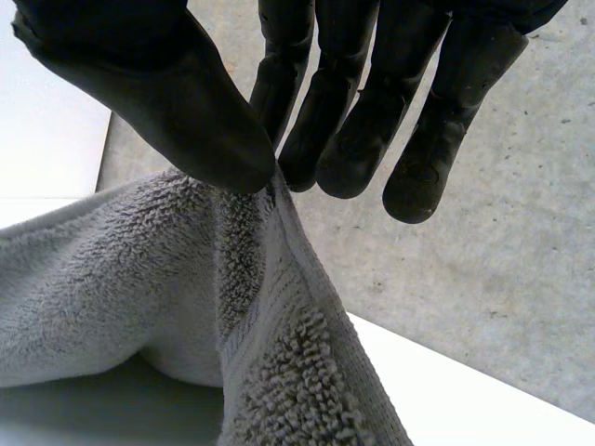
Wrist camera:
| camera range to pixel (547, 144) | 59.1 centimeters |
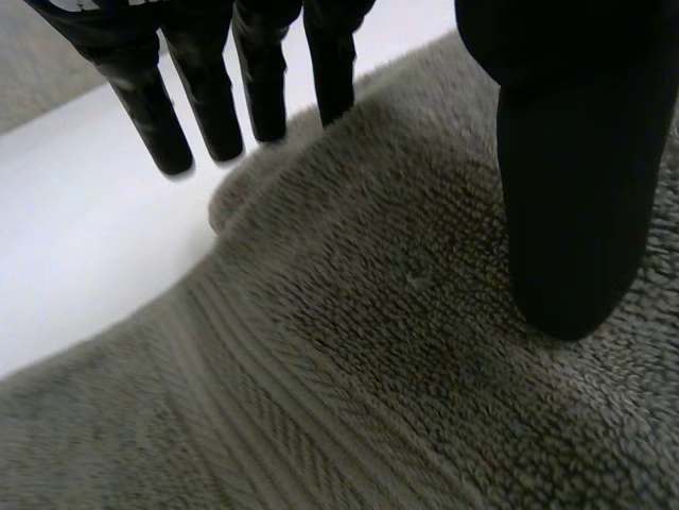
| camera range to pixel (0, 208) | 37.9 centimeters |
